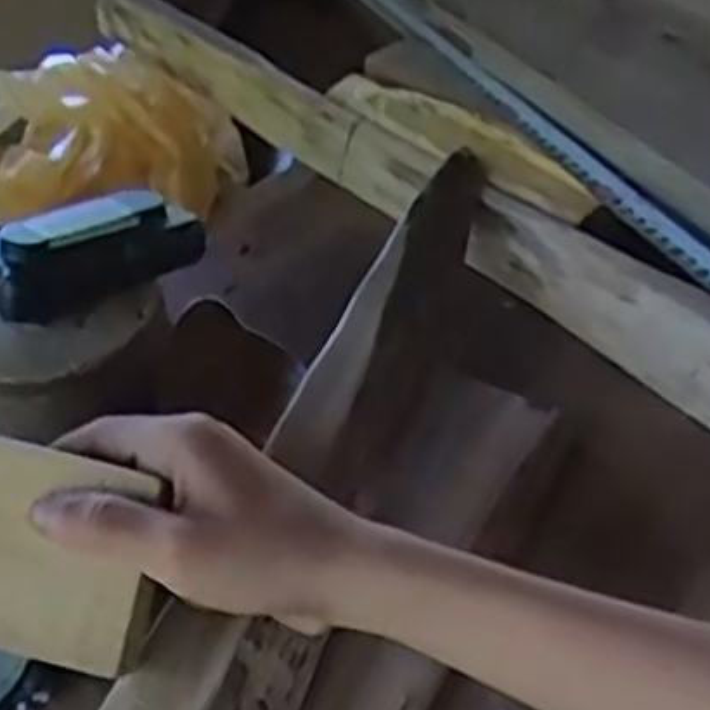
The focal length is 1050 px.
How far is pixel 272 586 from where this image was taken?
0.338 meters

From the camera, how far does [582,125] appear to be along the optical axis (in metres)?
0.584

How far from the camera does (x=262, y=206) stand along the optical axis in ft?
2.167

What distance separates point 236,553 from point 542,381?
0.732ft

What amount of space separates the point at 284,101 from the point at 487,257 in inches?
7.58

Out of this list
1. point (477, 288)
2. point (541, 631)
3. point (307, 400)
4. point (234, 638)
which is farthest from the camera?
point (477, 288)

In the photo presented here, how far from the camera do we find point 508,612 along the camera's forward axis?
0.335 metres

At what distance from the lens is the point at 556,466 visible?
0.484 metres

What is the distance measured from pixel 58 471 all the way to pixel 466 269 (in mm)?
274

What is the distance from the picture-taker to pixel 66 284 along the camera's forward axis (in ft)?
1.513

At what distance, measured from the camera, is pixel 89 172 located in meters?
0.699

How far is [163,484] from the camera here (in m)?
0.355

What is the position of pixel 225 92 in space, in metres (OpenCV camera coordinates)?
(-0.088, -0.179, 0.718)

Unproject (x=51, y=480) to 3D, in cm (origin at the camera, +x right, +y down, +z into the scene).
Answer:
(-10.2, 4.2, 35.6)

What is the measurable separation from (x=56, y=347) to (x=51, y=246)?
0.043m

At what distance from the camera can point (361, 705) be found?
384 millimetres

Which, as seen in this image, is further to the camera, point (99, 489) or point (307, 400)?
point (307, 400)

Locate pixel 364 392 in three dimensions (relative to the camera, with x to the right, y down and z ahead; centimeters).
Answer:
(0.4, 1.6, 45.2)

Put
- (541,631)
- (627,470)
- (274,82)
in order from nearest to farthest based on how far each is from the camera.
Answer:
(541,631), (627,470), (274,82)

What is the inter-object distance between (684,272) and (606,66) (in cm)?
13.7

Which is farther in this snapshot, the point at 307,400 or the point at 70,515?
the point at 307,400

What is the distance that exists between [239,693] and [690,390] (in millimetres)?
259

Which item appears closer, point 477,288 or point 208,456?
point 208,456
